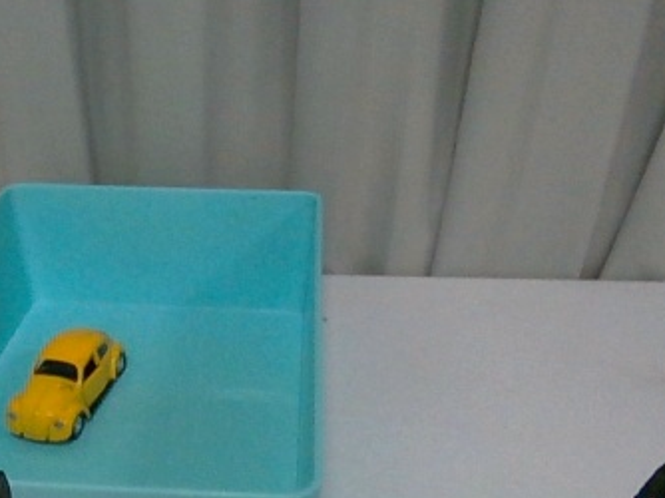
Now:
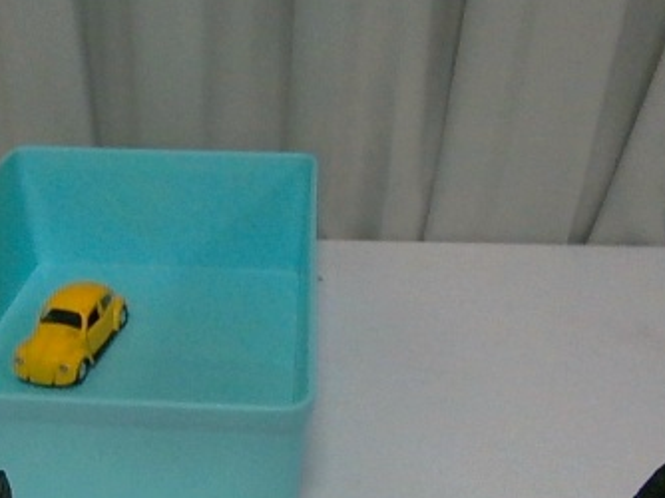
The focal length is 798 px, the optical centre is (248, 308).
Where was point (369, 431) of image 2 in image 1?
[379, 484]
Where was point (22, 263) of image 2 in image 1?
[17, 302]
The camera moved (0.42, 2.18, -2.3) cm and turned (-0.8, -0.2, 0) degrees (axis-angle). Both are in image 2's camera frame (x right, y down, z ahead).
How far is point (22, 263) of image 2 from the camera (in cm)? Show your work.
In image 1: (17, 302)
Lens distortion: small
Corrected for the turn = (17, 302) rotated by (0.8, 0.2, 0) degrees = (20, 291)
Parallax in y = 291 - 263 = 28 px
Pixels from centre = 291 - 308 = -17 px
Depth = (focal length * move down - pixels from centre * move ahead) / parallax = (798 * 2.18 - (-17) * (-2.3)) / 28 = (1739.64 - 39.1) / 28 = 1700.54 / 28 = 60.7 cm
